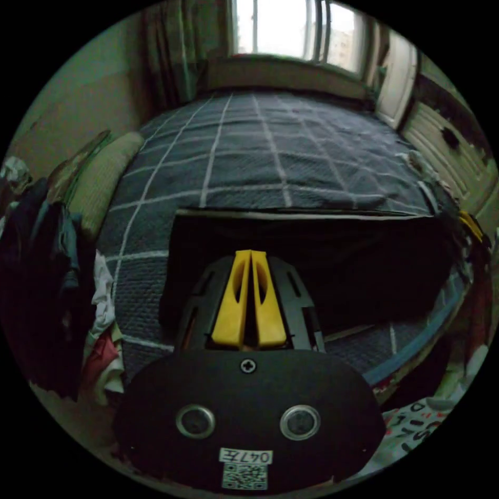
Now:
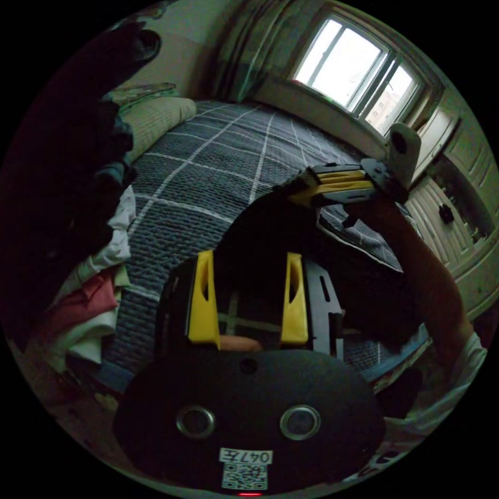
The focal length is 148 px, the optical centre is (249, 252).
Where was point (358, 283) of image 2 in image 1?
[356, 269]
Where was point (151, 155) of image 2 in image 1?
[113, 210]
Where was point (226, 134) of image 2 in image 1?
[176, 147]
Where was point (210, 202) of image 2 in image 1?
[162, 240]
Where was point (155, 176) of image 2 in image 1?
[117, 234]
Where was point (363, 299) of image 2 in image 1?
[364, 288]
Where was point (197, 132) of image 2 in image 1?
[148, 161]
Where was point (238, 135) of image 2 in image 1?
[188, 142]
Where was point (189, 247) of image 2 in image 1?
[151, 295]
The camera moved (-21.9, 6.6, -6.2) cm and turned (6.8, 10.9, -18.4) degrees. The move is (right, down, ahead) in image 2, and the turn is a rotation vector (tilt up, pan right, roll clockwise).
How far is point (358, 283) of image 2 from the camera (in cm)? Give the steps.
Match in image 1: (356, 269)
Lens distortion: too large to triangulate
Estimated depth ≈ 48.4 cm
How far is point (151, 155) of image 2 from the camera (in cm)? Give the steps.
Match in image 1: (113, 210)
Lens distortion: too large to triangulate
Estimated depth ≈ 47.1 cm
